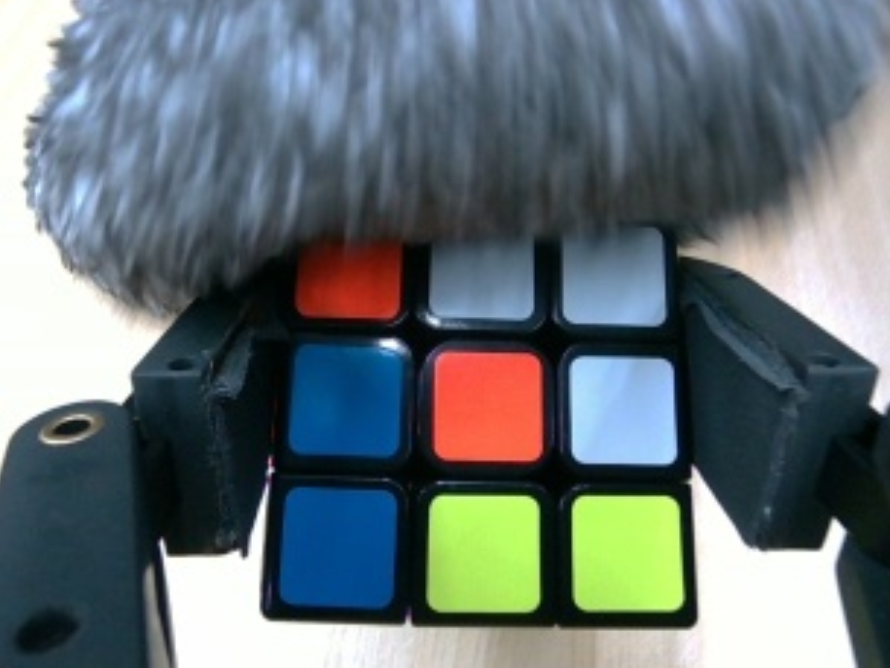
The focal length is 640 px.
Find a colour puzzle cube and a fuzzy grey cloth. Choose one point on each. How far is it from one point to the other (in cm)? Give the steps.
Colour puzzle cube: pixel (480, 488), depth ≈ 8.6 cm
Fuzzy grey cloth: pixel (287, 106), depth ≈ 8.3 cm
Difference in the image plane ≈ 5.7 cm
Depth difference = 8.6 − 8.3 = 0.3 cm
Distance = √(difference in the image plane² + depth difference²) = √(5.7² + 0.3²) = 5.7 cm
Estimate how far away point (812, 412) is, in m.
0.07
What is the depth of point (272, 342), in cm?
8.9
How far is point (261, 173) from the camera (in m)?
0.09
